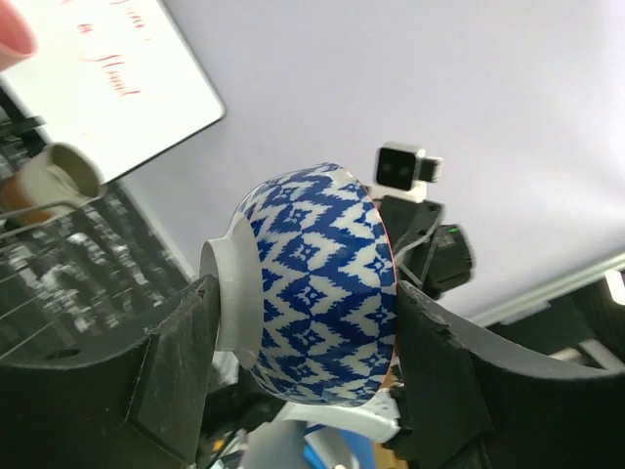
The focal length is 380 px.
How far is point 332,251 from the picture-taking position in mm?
130

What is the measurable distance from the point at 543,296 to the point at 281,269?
2.830 ft

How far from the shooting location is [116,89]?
23.01 inches

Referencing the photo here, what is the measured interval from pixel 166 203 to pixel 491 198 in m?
0.664

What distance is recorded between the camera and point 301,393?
145 millimetres

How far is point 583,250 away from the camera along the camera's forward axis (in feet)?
2.608

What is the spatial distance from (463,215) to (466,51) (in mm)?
307

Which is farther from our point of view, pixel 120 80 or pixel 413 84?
pixel 413 84

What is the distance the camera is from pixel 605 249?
79.3 cm

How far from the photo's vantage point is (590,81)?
0.682m

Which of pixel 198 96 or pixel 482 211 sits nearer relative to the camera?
pixel 198 96

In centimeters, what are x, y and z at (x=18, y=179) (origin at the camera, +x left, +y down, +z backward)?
(32.9, -6.5, -41.8)

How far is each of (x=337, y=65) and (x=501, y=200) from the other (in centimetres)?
41.8

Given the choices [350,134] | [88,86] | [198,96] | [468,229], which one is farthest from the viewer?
[468,229]

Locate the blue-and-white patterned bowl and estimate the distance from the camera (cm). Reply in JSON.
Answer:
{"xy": [322, 264], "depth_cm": 12.9}

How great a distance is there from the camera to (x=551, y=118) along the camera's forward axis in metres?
0.706

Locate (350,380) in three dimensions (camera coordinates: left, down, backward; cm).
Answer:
(-1.3, 5.1, -13.7)

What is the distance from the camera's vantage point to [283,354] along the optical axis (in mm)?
137
